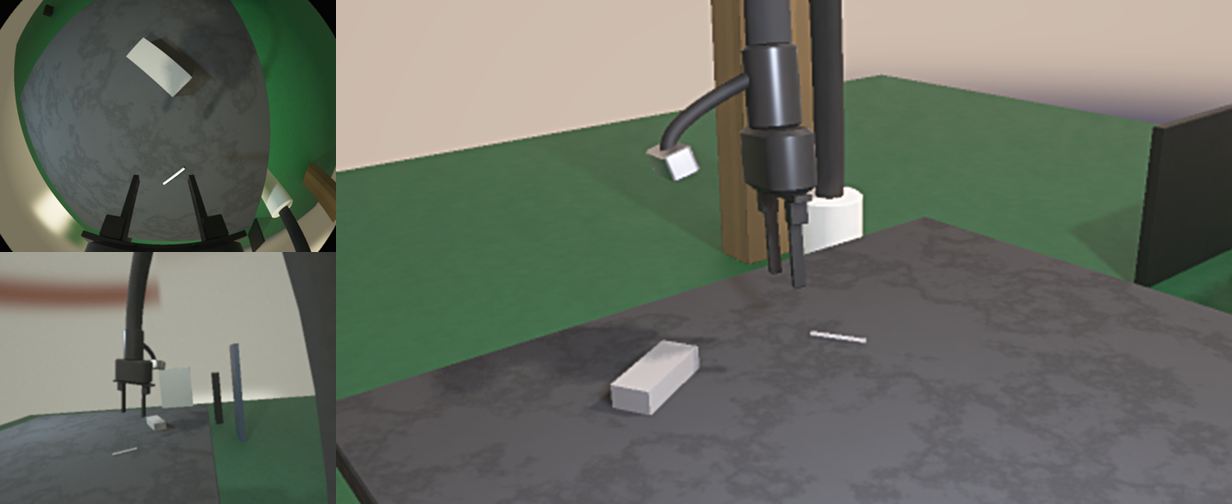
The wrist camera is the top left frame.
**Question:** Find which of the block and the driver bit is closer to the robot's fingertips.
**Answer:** driver bit

